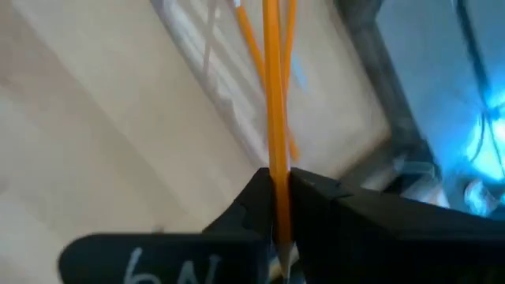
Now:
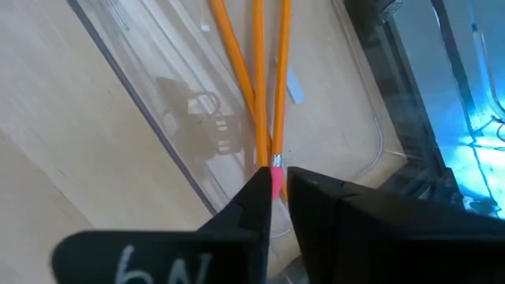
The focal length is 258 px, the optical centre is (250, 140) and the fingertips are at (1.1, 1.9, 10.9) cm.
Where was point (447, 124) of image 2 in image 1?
[425, 101]
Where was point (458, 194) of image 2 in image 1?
[434, 167]
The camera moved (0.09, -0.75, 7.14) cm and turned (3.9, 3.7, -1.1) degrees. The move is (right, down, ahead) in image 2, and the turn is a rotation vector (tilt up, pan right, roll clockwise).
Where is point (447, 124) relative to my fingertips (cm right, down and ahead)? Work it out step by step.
Match in image 1: (425, 101)
Lens distortion: small
Without the rotation = (425, 101) rotated by (-3.9, -3.7, 1.1) degrees = (401, 123)
Shift in x = 401 − 447 = -46 px
Pixels from centre = 401 − 250 = 151 px
Depth = (focal length × move right − pixels from centre × move ahead) ÷ shift = (258 × 0.09 − 151 × 7.14) ÷ (-46) = (23.22 − 1078.14) ÷ (-46) = -1054.92 ÷ (-46) = 22.9 cm
Right of the camera ≈ 17.7 cm
Down from the camera ≈ -1.5 cm
From the fingertips = (right, down, depth) − fingertips = (17.7, -1.5, 22.9) − (1.1, 1.9, 10.9) = (16.6, -3.4, 12.0) cm
Is that point where the fingertips would close? no
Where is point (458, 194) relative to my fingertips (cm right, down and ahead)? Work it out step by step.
Match in image 1: (434, 167)
Lens distortion: small
Without the rotation = (434, 167) rotated by (-3.9, -3.7, 1.1) degrees = (411, 187)
Shift in x = 411 − 458 = -47 px
Pixels from centre = 411 − 250 = 161 px
Depth = (focal length × move right − pixels from centre × move ahead) ÷ shift = (258 × 0.09 − 161 × 7.14) ÷ (-47) = (23.22 − 1149.54) ÷ (-47) = -1126.32 ÷ (-47) = 24.0 cm
Right of the camera ≈ 19.7 cm
Down from the camera ≈ 5.1 cm
From the fingertips = (right, down, depth) − fingertips = (19.7, 5.1, 24.0) − (1.1, 1.9, 10.9) = (18.6, 3.2, 13.1) cm
Is that point where the fingertips would close? no
